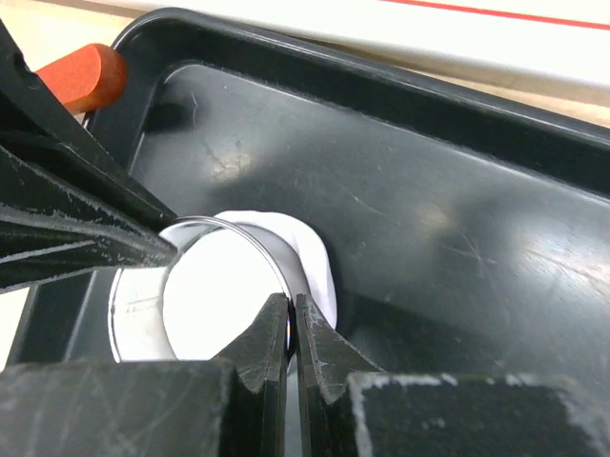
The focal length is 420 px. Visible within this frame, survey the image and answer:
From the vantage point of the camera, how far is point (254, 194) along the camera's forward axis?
19.5cm

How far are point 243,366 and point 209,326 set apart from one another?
0.091 meters

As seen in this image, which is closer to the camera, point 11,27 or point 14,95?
point 14,95

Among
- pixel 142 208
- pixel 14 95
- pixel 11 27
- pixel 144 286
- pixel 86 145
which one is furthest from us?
pixel 11 27

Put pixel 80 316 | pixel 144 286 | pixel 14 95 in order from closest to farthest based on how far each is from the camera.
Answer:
pixel 14 95
pixel 144 286
pixel 80 316

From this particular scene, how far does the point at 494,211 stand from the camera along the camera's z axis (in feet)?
0.519

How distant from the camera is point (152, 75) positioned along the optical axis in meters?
0.212

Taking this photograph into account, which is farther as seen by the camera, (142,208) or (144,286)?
(144,286)

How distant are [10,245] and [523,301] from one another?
17.4cm

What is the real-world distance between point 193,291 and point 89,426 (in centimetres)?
14.4

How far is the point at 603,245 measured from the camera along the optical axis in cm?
14.5

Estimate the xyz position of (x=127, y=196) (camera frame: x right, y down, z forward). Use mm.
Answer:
(-62, -11, 144)

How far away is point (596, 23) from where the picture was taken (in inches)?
4.99

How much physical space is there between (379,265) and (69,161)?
119 mm

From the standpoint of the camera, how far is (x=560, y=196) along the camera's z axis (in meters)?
0.150

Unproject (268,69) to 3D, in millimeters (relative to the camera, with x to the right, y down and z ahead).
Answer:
(-17, -71, 185)

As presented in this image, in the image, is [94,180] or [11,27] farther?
[11,27]

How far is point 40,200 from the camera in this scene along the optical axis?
0.339 ft

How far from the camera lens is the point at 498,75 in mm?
150

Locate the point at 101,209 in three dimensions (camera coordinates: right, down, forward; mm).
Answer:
(-62, -6, 125)

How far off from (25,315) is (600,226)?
26.8cm

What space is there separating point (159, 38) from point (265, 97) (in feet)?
0.198

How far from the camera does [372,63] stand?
6.12 inches
